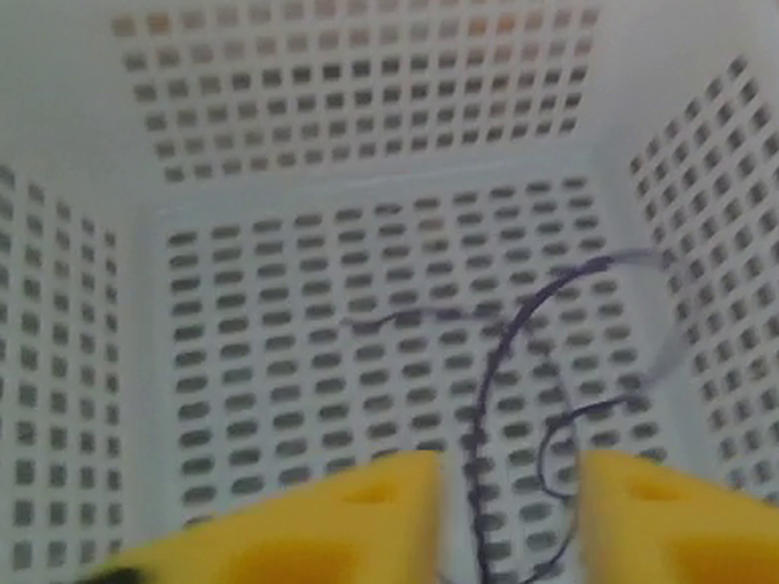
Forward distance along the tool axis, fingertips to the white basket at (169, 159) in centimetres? 19.7 cm
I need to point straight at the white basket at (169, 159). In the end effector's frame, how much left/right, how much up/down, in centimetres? 12.5 cm to the left and 4.4 cm down
